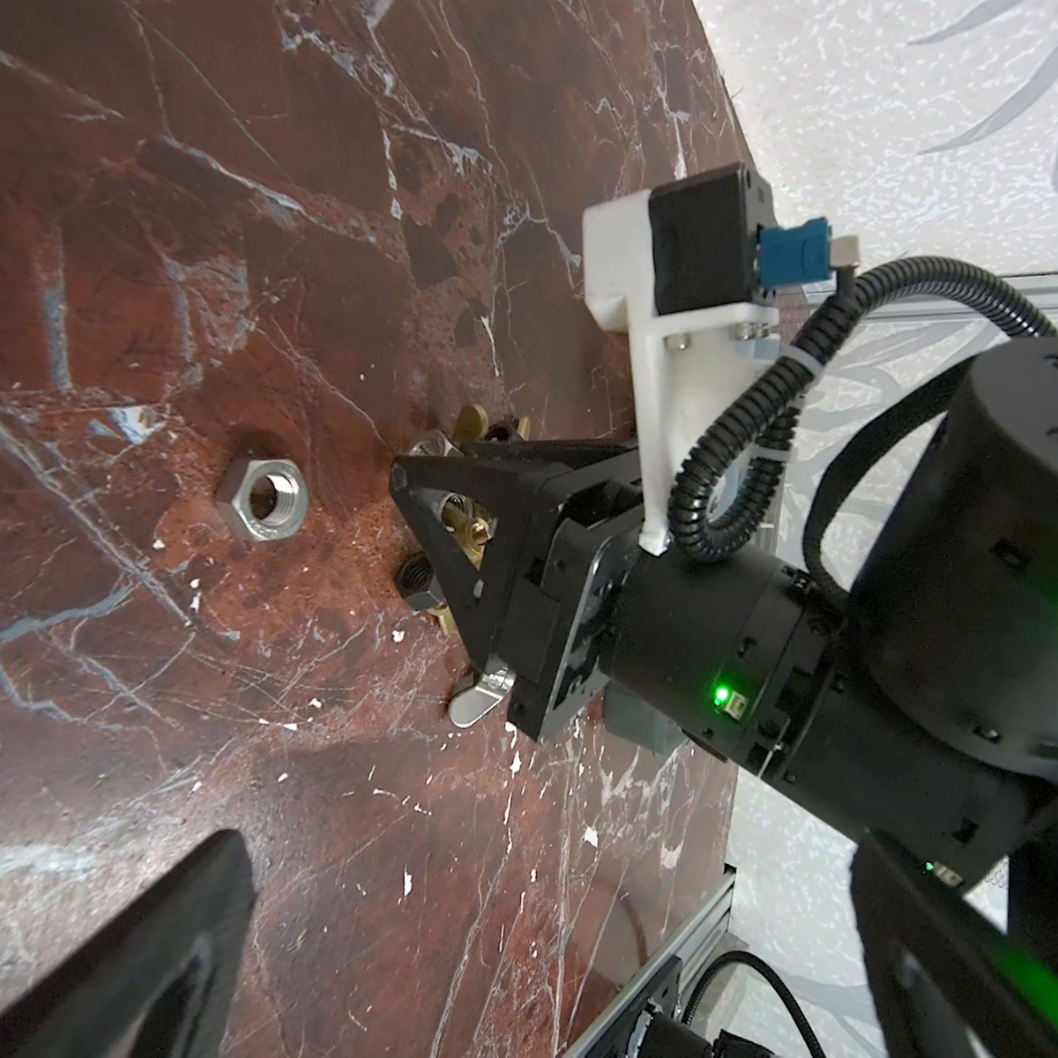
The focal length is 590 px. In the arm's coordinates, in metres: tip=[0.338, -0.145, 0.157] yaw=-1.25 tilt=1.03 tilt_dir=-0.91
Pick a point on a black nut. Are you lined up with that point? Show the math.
Black nut: at (415, 582)
Where the gripper would land if lowered straight down: (139, 666)
Error right in the image ≈ 0.097 m
Error up in the image ≈ 0.003 m
Image right, in the arm's axes = (cos(yaw), sin(yaw)) = (cos(-1.25), sin(-1.25)) = (0.315, -0.949)
Image up, in the arm's axes = (-sin(yaw), cos(yaw)) = (0.949, 0.315)
Move = error right * image right + error up * image up = 0.097 * (0.315, -0.949) + 0.003 * (0.949, 0.315) = (0.033, -0.091) m
Target = tip + move = (0.338, -0.145) + (0.033, -0.091) = (0.371, -0.236) m
Length of the move = sqrt(0.033^2 + (-0.091)^2) = 0.097 m
Lined up (within 0.02 m)? 0.097 >= 0.02, so no
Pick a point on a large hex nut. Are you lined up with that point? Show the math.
Large hex nut: at (263, 497)
Where the gripper would land if lowered straight down: (139, 666)
Error right in the image ≈ 0.040 m
Error up in the image ≈ 0.041 m
Image right, in the arm's axes = (cos(yaw), sin(yaw)) = (cos(-1.25), sin(-1.25)) = (0.315, -0.949)
Image up, in the arm's axes = (-sin(yaw), cos(yaw)) = (0.949, 0.315)
Move = error right * image right + error up * image up = 0.040 * (0.315, -0.949) + 0.041 * (0.949, 0.315) = (0.052, -0.025) m
Target = tip + move = (0.338, -0.145) + (0.052, -0.025) = (0.390, -0.170) m
Length of the move = sqrt(0.052^2 + (-0.025)^2) = 0.058 m
Lined up (within 0.02 m)? 0.058 >= 0.02, so no
